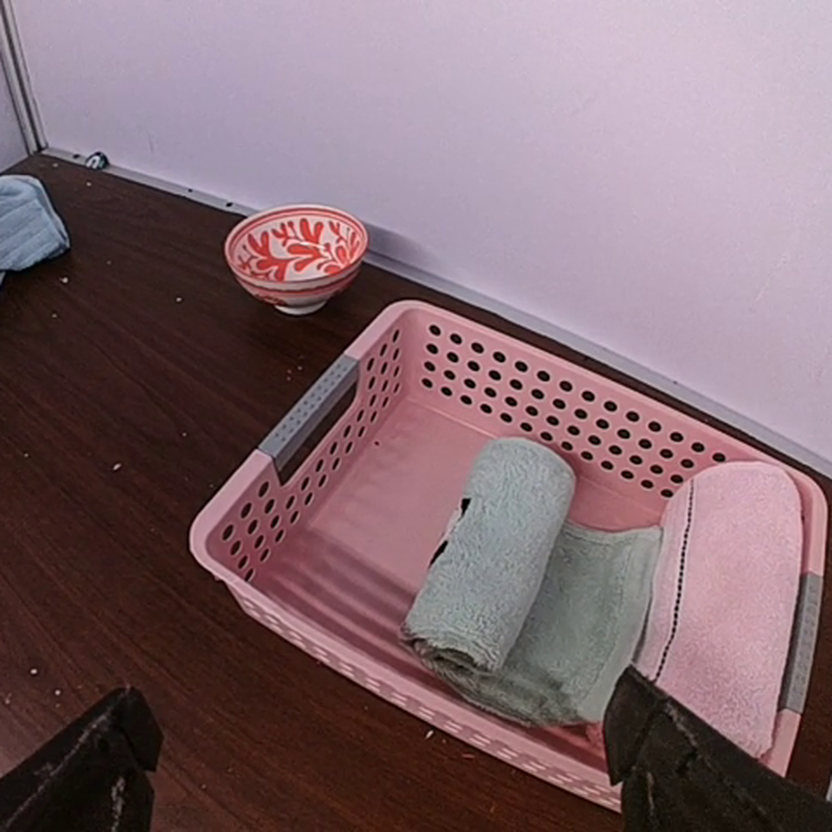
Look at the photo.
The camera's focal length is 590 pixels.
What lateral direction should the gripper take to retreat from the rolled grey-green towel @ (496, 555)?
left
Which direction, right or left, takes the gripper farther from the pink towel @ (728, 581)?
left
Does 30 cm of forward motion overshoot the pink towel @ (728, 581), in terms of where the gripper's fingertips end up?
Yep
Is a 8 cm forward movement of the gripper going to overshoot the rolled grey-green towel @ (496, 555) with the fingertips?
Nope
